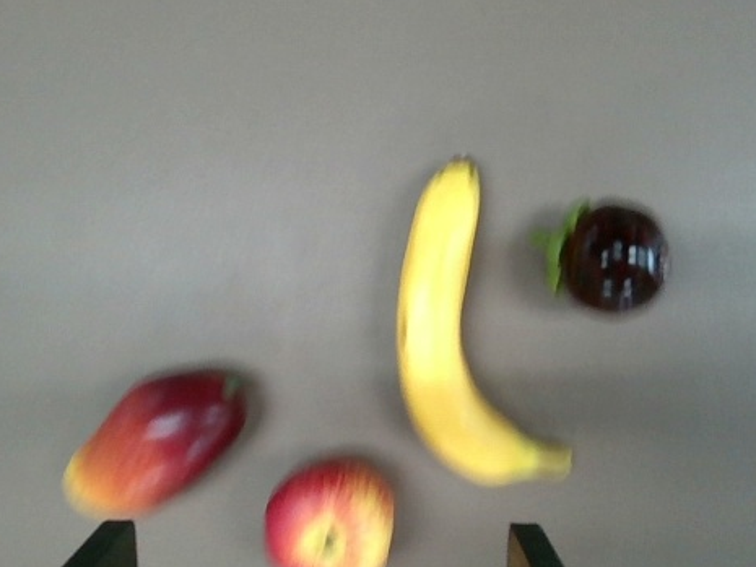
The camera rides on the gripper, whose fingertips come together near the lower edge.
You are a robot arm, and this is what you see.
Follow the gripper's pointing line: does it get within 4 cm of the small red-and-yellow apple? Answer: nope
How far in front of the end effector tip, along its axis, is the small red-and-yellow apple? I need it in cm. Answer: 16.9 cm or so.
